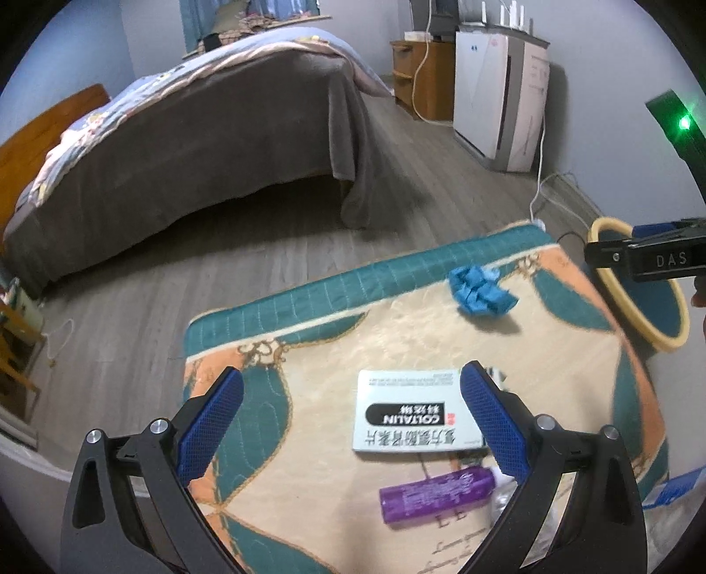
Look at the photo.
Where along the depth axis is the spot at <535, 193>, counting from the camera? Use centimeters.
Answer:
80.7 cm
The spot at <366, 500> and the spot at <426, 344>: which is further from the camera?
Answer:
the spot at <426, 344>
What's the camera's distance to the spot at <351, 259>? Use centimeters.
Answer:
66.0 cm
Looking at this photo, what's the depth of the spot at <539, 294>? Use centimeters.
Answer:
27.0 cm
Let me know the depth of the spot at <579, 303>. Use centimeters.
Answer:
25.2 cm
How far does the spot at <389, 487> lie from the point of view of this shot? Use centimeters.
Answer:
16.7 cm
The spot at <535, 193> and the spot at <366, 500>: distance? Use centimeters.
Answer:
106.9 cm
